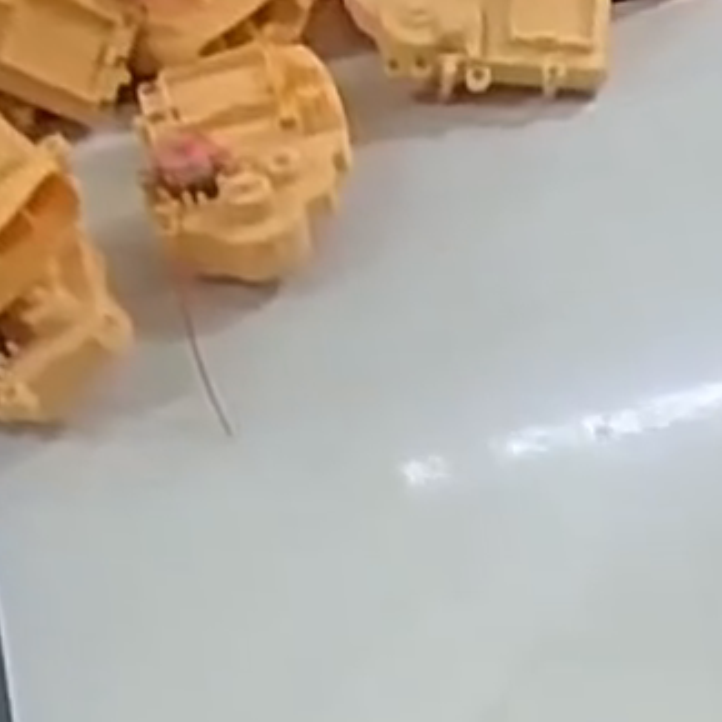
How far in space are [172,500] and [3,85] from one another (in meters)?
0.18

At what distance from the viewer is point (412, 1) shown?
60.0 cm

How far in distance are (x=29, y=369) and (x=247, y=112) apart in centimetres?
13.2

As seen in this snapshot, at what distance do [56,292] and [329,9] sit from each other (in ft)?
0.66

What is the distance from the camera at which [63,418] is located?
1.740 ft

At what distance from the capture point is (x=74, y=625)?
49.0 centimetres

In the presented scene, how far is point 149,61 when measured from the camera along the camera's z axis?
0.63m

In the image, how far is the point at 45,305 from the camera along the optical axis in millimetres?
513

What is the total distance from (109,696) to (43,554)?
56 millimetres

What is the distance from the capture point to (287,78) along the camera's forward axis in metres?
0.59

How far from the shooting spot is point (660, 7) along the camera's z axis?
2.117 feet

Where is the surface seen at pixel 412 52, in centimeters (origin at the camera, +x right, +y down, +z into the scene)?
(2.0, -11.3, 60.2)

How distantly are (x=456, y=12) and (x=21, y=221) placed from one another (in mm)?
185

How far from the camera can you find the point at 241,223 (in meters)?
0.55

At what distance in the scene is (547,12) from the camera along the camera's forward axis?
0.60 m

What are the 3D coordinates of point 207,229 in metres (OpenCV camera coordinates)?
(-0.050, -0.043, 0.550)

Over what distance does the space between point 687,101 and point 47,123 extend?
0.794 feet

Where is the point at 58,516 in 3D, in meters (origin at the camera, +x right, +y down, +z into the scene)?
(-0.094, 0.049, 0.514)
